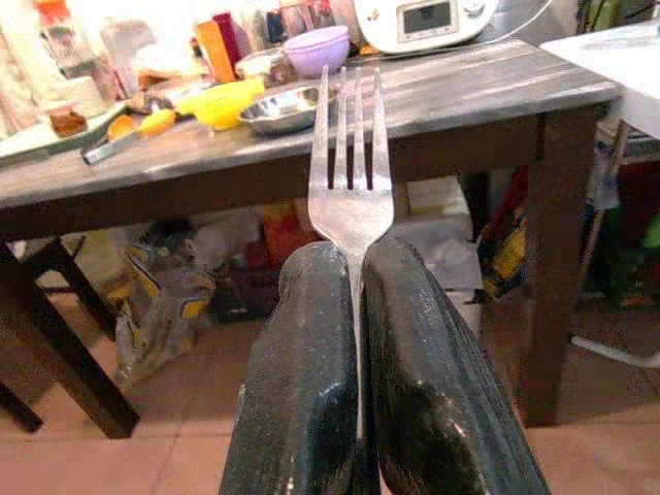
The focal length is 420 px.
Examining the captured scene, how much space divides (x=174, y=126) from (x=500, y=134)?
60.4 centimetres

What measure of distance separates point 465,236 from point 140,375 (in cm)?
105.0

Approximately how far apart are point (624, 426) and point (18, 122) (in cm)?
182.3

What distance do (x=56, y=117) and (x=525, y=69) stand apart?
2.881 ft

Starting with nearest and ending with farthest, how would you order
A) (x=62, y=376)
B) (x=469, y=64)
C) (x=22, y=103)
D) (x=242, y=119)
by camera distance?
(x=242, y=119) < (x=469, y=64) < (x=62, y=376) < (x=22, y=103)

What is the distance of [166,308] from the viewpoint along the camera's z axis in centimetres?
119.8

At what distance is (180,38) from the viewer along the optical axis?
120.2 centimetres

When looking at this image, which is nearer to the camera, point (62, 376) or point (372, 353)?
point (372, 353)

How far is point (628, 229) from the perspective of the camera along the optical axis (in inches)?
37.69

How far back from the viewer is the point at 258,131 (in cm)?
61.0

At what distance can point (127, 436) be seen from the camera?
1114mm

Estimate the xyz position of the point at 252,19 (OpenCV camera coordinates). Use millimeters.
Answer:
(-214, -592, 1113)

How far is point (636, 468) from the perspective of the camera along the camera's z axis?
0.815 metres

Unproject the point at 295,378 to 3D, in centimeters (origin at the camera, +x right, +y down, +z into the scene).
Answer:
(-0.5, 1.9, 5.7)

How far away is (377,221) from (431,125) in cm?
45.7

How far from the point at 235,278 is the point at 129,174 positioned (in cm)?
75.1

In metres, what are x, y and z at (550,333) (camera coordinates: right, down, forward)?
(0.389, 0.166, 0.743)

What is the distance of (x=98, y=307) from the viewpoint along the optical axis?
55.56 inches

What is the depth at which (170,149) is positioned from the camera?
675mm

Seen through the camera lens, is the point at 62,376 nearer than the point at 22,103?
Yes

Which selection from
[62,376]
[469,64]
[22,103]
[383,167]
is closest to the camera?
[383,167]

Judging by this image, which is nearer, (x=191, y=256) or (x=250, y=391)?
(x=250, y=391)

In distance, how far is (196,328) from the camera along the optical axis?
1.331 m
